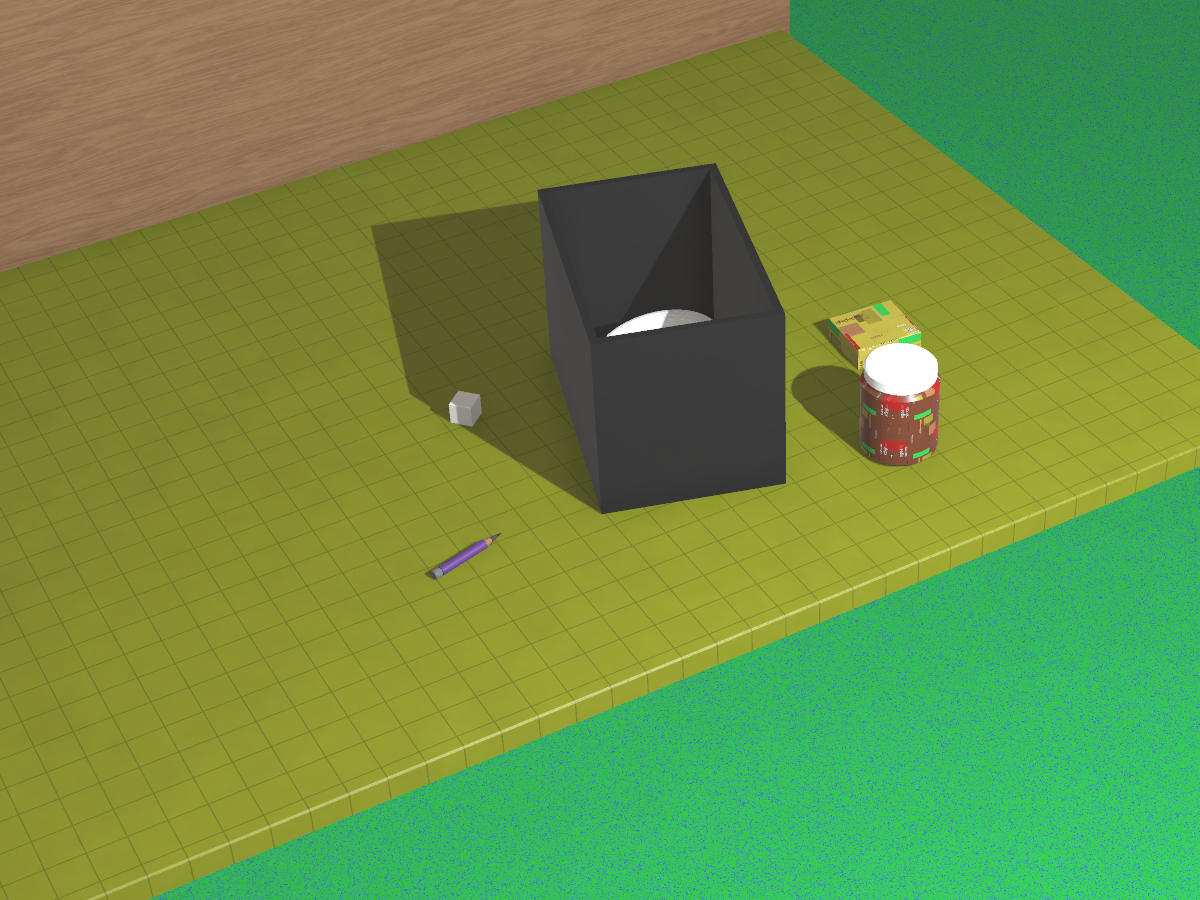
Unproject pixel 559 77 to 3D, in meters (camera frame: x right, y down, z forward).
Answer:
(-0.054, -0.496, 3.195)

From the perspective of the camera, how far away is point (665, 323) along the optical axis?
8.656 ft

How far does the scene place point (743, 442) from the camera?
2.502 meters

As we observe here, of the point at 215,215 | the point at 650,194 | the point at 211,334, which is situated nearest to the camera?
the point at 650,194

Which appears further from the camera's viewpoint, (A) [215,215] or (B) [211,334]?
(A) [215,215]

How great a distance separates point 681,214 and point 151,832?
0.920 metres

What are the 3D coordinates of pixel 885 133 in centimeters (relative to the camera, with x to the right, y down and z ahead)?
(36.9, -40.9, 310.0)

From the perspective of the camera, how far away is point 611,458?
97.64 inches

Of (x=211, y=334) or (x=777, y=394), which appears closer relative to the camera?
(x=777, y=394)

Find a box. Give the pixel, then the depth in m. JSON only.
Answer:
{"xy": [871, 331], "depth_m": 2.710}

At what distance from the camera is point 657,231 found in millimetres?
2674

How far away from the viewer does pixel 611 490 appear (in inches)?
98.65

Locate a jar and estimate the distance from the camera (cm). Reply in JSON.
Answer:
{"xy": [899, 404], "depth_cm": 250.2}

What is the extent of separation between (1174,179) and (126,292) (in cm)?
224.7

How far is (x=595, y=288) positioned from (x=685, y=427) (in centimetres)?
29.4

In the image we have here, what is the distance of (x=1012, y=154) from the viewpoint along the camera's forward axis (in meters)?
4.514

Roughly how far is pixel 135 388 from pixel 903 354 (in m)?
0.877

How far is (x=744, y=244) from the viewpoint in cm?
251.6

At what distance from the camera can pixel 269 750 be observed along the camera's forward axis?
7.456ft
